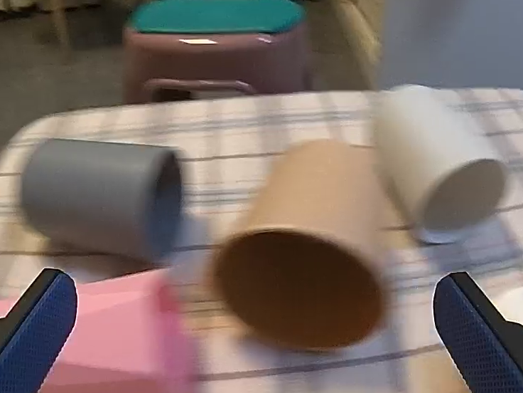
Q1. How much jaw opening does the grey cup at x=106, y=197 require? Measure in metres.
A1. 0.067 m

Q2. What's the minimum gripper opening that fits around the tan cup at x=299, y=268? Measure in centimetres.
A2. 7.4 cm

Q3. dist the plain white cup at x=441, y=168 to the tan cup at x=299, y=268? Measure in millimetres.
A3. 104 mm

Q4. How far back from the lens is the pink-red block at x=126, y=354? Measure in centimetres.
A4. 16.0 cm

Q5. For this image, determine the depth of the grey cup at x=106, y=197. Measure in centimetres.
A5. 23.8 cm

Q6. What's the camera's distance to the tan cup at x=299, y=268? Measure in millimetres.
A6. 257 mm

